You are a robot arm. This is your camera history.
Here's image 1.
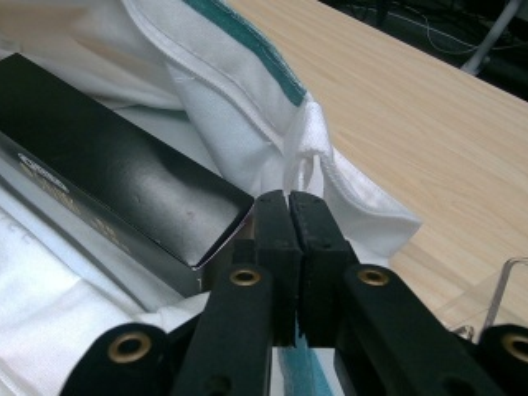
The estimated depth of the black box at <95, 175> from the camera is 18 centimeters.
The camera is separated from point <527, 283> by 24 centimeters.
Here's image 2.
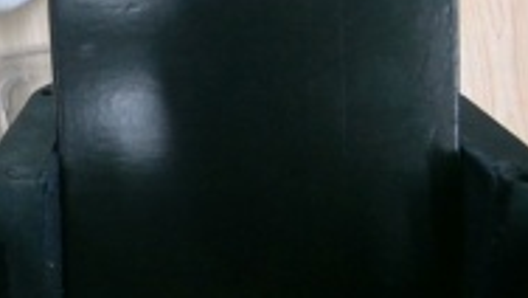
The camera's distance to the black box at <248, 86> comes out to 8 centimeters.
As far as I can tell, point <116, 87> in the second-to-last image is 26 centimeters from the camera.
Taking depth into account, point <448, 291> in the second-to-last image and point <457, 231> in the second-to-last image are 5 centimeters apart.
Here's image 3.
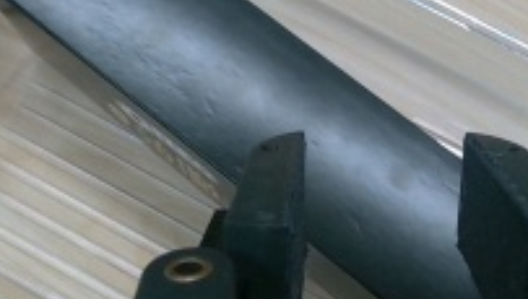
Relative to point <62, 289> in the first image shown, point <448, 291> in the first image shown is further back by 4 centimeters.
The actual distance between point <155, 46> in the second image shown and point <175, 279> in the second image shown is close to 3 centimeters.
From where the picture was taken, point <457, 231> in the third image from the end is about 25 centimeters away.
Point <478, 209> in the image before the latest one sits 8 centimeters from the camera.
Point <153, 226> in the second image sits 8 centimeters from the camera.
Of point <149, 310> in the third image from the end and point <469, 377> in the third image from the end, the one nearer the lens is point <469, 377> in the third image from the end.
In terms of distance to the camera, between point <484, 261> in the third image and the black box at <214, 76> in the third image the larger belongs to the black box at <214, 76> in the third image.
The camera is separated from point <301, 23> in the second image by 8 centimeters.
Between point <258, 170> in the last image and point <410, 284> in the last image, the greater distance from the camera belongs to point <410, 284> in the last image.
